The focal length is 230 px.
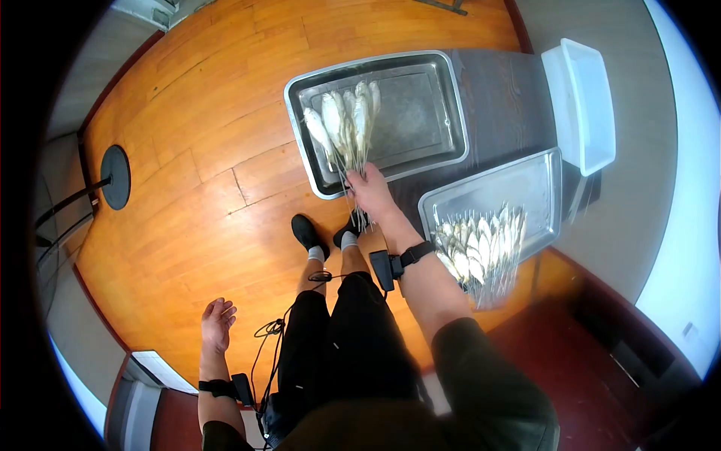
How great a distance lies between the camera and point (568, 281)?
63.07 inches

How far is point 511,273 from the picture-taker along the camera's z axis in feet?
2.436

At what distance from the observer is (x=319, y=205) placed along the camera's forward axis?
3.438 ft

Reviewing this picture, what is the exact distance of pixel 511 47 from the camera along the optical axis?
0.870m

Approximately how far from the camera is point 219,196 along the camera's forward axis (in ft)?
2.905

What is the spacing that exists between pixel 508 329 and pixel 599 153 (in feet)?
5.335

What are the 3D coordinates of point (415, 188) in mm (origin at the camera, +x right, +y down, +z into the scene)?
(78, -100, 597)

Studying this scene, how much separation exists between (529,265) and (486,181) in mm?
1479

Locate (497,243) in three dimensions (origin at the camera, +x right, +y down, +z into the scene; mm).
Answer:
(358, 54, 680)

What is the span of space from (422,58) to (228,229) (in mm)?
1095

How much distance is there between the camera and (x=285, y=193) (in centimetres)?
97.5

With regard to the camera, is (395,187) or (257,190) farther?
(257,190)

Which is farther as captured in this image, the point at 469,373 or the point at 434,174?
the point at 434,174

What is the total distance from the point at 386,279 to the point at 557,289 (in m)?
2.058

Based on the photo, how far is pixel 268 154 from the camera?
88.7 cm

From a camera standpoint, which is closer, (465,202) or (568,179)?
(465,202)

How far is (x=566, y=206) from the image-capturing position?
0.773 m

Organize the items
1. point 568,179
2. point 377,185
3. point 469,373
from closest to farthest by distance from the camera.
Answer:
point 469,373, point 377,185, point 568,179

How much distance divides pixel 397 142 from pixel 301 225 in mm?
677

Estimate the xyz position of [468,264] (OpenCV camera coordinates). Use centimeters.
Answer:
(24.5, 11.0, 64.4)

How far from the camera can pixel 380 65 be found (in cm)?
44.7

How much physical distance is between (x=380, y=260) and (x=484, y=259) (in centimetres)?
43.3

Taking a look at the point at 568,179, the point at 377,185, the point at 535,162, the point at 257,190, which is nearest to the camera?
the point at 377,185
